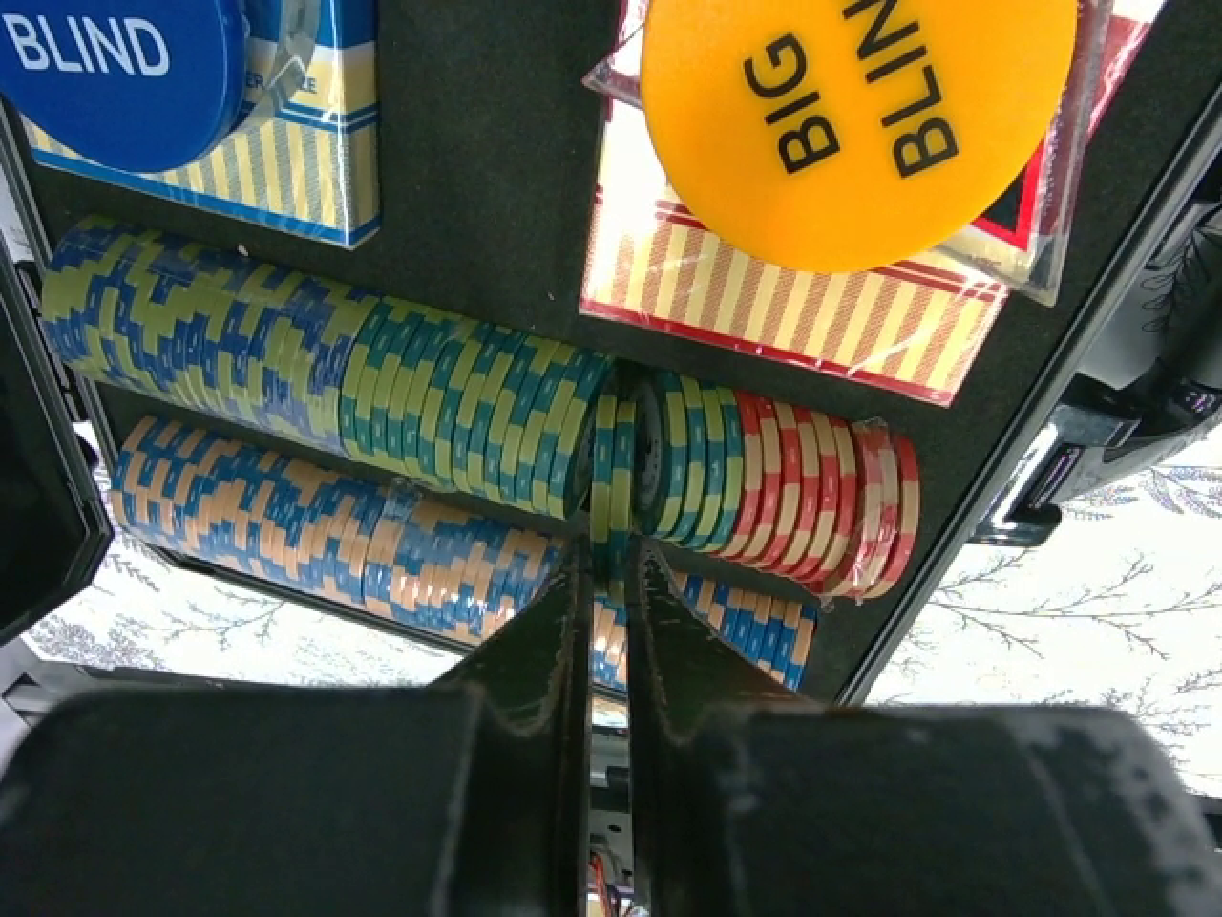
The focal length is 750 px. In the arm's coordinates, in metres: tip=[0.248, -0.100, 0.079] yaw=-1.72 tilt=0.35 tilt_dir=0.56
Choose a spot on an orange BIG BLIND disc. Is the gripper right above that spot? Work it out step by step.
Orange BIG BLIND disc: at (833, 134)
Where the gripper would land: (632, 503)
Offset right in the picture: about 0.031 m
Offset up in the picture: about 0.082 m
Picture right, in the arm's axes = (cos(yaw), sin(yaw)) = (cos(-1.72), sin(-1.72)) = (-0.149, -0.989)
Picture up, in the arm's axes = (-sin(yaw), cos(yaw)) = (0.989, -0.149)
Move = offset right * picture right + offset up * picture up = 0.031 * (-0.149, -0.989) + 0.082 * (0.989, -0.149) = (0.076, -0.043) m
Goal = tip + move = (0.248, -0.100) + (0.076, -0.043) = (0.324, -0.143) m
Distance to move = sqrt(0.076^2 + (-0.043)^2) = 0.087 m
Lined up (within 0.02 m)? 0.087 >= 0.02, so no
